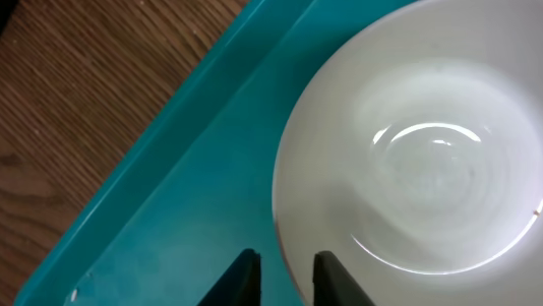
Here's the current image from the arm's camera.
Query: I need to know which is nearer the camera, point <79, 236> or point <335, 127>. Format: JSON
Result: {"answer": "point <335, 127>"}
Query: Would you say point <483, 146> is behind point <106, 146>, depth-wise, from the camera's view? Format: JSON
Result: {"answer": false}
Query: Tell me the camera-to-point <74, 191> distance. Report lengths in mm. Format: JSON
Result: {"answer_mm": 172}
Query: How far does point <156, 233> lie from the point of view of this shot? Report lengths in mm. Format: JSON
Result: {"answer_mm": 165}
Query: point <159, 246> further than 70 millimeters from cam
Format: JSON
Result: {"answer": true}
